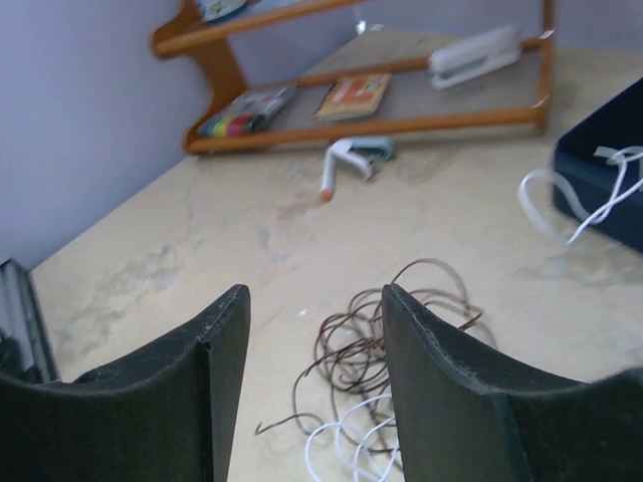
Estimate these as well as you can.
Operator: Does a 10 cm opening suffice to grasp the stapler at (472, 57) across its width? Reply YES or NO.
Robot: YES.
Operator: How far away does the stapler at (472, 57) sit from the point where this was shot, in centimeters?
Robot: 51.1 cm.
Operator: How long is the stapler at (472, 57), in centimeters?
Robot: 10.7 cm.
